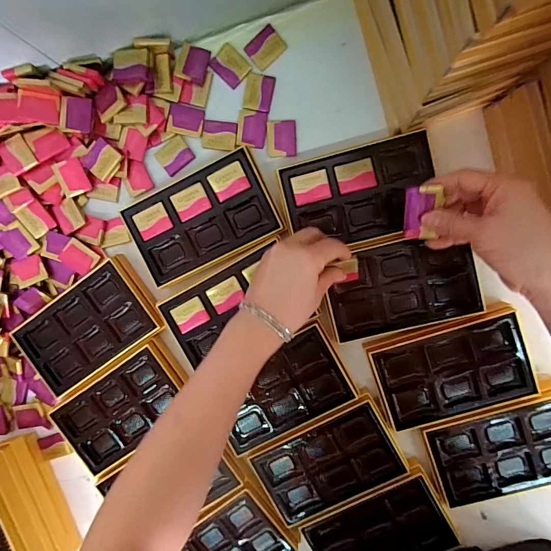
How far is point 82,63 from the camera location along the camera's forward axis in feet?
1.35

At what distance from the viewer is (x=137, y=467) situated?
0.914ft

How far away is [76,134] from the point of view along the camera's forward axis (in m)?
0.43

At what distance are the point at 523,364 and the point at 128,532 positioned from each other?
1.354 feet

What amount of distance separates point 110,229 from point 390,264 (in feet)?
1.09

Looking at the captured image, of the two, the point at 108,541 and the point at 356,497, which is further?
the point at 356,497

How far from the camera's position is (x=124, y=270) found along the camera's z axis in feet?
1.46

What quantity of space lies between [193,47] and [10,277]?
35.5 cm

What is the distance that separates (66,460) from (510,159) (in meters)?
0.67

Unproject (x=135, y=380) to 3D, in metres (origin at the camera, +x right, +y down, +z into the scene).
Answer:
(-0.171, 0.127, 0.453)

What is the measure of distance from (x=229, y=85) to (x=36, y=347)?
1.286 feet

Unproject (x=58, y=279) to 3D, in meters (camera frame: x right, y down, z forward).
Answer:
(-0.270, 0.005, 0.461)

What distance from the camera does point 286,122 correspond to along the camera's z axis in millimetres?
424

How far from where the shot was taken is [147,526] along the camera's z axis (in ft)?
0.86

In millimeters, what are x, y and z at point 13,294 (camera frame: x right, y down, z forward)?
(-329, 23, 467)

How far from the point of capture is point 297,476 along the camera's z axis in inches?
17.73

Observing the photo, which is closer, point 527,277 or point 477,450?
point 527,277

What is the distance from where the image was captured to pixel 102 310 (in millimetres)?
448

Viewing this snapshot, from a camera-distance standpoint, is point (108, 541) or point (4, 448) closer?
point (108, 541)

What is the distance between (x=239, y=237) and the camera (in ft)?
1.40

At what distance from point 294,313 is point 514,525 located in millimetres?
426
